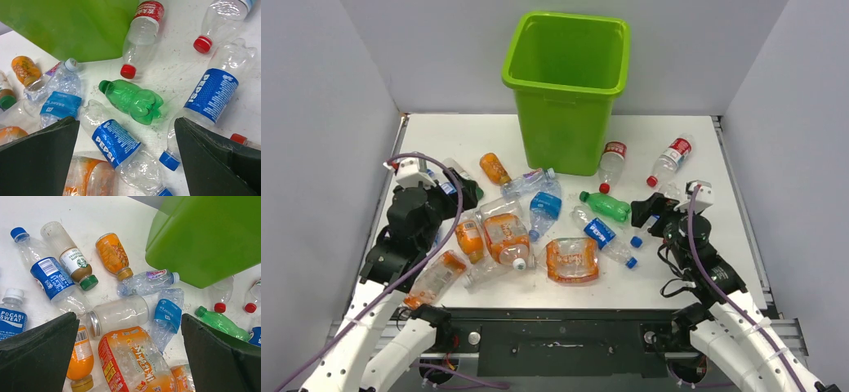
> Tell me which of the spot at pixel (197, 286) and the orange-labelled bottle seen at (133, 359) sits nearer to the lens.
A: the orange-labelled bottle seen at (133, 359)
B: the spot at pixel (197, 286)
A
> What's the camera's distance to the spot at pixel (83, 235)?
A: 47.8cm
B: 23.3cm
A
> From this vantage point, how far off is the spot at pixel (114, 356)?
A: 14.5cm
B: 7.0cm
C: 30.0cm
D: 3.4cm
C
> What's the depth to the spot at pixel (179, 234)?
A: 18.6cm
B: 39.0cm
B
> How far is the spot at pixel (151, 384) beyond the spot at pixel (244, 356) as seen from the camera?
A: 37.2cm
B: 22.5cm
B
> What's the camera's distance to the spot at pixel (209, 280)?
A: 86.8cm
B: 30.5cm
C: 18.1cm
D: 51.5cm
D
